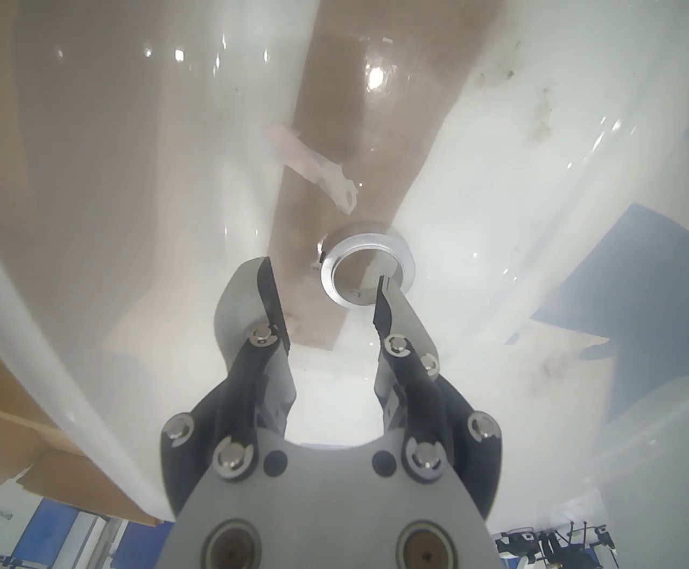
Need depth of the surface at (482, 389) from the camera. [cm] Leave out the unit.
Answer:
21.7
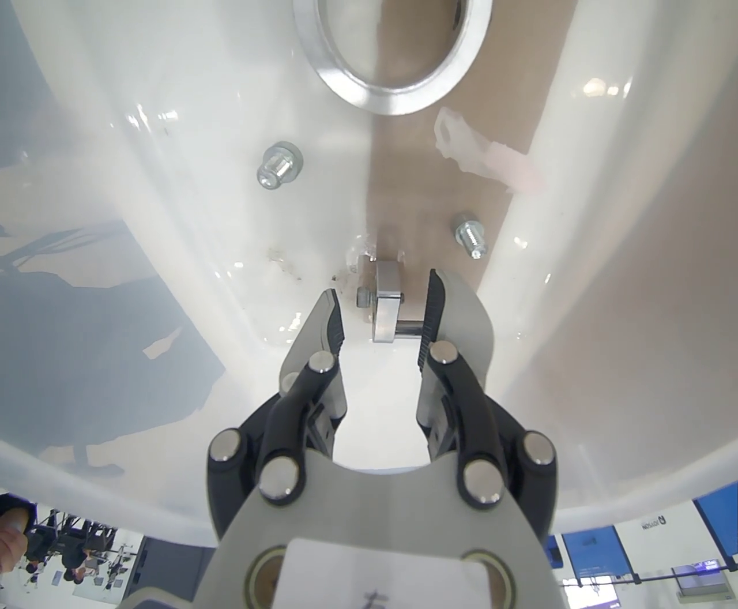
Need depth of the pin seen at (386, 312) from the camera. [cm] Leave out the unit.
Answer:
12.9
